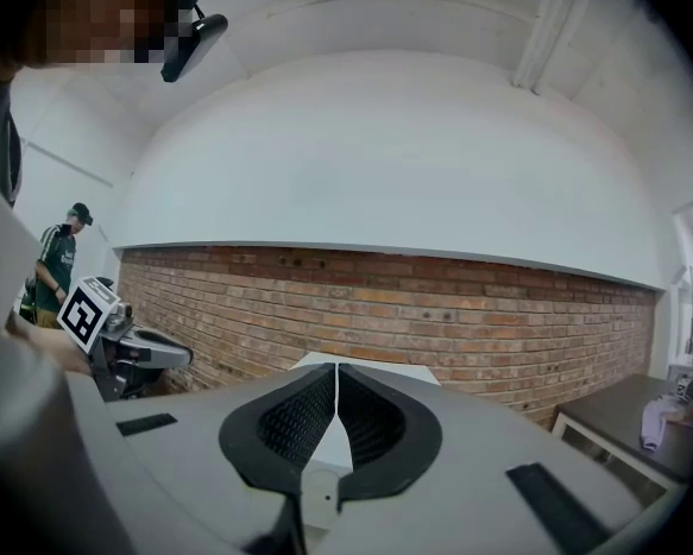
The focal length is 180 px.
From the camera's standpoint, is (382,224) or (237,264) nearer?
(382,224)

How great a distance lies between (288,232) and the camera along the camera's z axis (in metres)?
0.682

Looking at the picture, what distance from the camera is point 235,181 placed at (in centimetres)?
77.0

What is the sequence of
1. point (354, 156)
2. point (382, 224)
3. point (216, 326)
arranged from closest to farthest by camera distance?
point (382, 224) < point (354, 156) < point (216, 326)

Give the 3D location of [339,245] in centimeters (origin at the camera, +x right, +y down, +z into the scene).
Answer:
(-2.7, -12.2, 67.3)

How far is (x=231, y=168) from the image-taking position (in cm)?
79.3

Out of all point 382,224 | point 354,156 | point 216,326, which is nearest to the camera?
point 382,224

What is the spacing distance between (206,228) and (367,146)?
88.4 centimetres

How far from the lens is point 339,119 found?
73.2 cm

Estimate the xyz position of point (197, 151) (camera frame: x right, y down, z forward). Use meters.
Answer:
(-1.064, -0.906, 0.893)

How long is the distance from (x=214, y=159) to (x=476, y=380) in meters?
1.832

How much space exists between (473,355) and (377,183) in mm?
823

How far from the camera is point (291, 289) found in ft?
2.646

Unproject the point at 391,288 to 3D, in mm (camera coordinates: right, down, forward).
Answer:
(189, 45, 740)

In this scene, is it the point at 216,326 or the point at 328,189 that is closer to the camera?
the point at 328,189

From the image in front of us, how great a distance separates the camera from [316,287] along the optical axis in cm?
78.9

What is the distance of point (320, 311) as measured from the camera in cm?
77.3

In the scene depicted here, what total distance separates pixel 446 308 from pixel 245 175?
1.138 metres

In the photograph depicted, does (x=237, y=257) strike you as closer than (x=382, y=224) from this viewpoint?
No

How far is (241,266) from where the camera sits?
0.868 meters

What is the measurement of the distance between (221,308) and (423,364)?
103.8cm

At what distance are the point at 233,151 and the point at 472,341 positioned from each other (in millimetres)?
1577

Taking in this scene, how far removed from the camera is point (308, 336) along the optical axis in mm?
767
